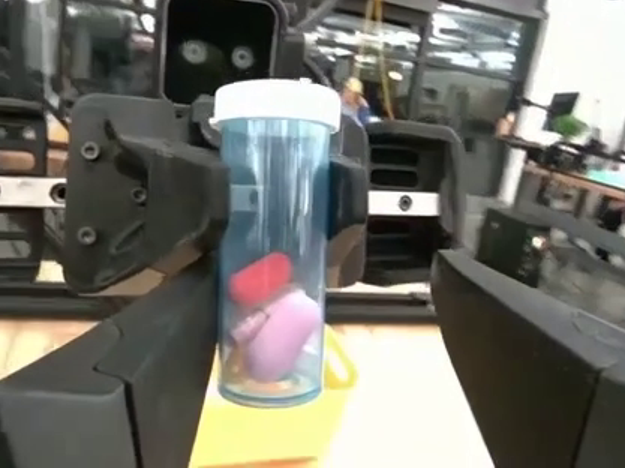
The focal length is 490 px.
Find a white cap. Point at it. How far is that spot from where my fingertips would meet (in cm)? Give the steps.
Where the fingertips would meet: pixel (339, 278), depth: about 10.9 cm
White cap: pixel (255, 99), depth: about 9.3 cm
Ahead = object depth - fingertip depth = 9.3 - 10.9 = -1.6 cm
Right of the fingertips: about -1.7 cm
Down from the fingertips: about -3.6 cm
Total distance = sqrt(ahead^2 + right^2 + down^2) = sqrt((-1.6)^2 + (-1.7)^2 + (-3.6)^2) = 4.3 cm
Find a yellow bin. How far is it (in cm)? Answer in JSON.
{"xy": [245, 435], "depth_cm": 39.9}
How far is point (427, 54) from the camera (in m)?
4.949
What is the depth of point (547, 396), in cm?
6.9
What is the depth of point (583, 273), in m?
3.511
